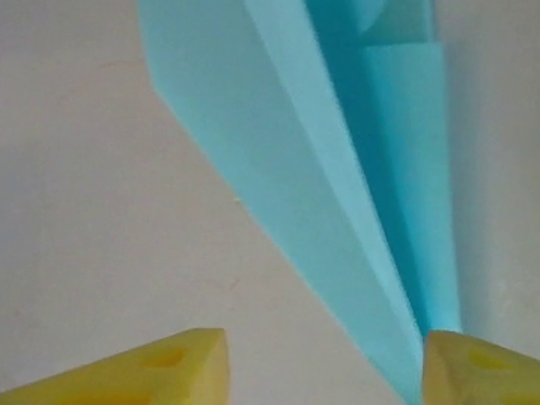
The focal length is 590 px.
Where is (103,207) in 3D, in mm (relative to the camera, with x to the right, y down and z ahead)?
(-61, 1, 226)

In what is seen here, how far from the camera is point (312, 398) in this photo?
6.96 inches

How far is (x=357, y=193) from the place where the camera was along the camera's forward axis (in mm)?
145

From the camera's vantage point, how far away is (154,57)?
183 mm

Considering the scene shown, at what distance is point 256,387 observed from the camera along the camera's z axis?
0.19 metres

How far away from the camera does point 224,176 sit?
176 millimetres

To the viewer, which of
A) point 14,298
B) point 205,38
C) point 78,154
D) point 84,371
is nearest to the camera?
point 84,371

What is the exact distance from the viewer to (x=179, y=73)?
177 mm

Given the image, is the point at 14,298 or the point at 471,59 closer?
the point at 471,59

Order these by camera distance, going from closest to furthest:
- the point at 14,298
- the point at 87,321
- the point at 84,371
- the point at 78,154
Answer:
the point at 84,371 → the point at 78,154 → the point at 87,321 → the point at 14,298

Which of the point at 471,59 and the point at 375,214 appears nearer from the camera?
the point at 471,59

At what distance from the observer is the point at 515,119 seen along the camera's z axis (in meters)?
0.11

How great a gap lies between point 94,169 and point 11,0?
0.08 meters

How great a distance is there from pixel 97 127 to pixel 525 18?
154 millimetres

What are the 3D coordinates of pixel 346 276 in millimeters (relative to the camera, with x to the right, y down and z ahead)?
(20, 19, 154)

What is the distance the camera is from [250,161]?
0.17 meters

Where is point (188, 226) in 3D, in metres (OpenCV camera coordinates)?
(-0.026, 0.007, 0.194)

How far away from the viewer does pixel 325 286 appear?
16.1 centimetres

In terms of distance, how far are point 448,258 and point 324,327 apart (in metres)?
0.05

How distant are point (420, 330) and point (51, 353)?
20.4cm

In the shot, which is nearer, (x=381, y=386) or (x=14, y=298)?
(x=381, y=386)

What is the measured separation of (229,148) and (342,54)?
0.161ft

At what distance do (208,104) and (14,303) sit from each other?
7.31 inches
